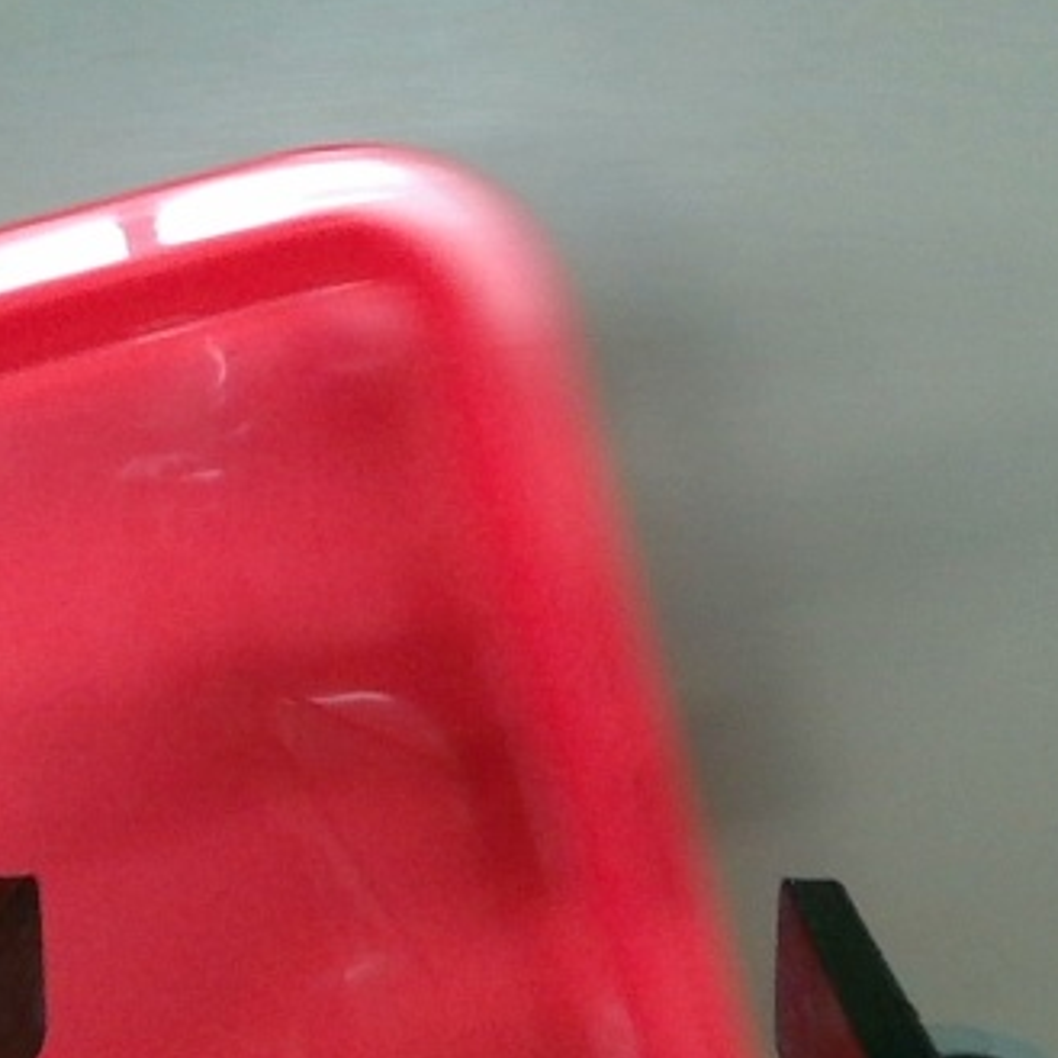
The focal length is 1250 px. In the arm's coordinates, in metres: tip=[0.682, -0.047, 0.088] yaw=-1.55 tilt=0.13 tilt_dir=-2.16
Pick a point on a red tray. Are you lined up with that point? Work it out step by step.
Red tray: pixel (143, 551)
Going straight down, the gripper lands at: (393, 666)
Error right in the picture ≈ -0.048 m
Error up in the picture ≈ 0.027 m
Picture right, in the arm's axes = (cos(yaw), sin(yaw)) = (cos(-1.55), sin(-1.55)) = (0.021, -1.000)
Picture up, in the arm's axes = (-sin(yaw), cos(yaw)) = (1.000, 0.021)
Move = error right × picture right + error up × picture up = -0.048 × (0.021, -1.000) + 0.027 × (1.000, 0.021) = (0.026, 0.049) m
New position = tip + move = (0.682, -0.047) + (0.026, 0.049) = (0.708, 0.002) m
Distance to move = √(0.026² + 0.049²) = 0.055 m
Lined up (within 0.02 m)? 0.055 ≥ 0.02, so no
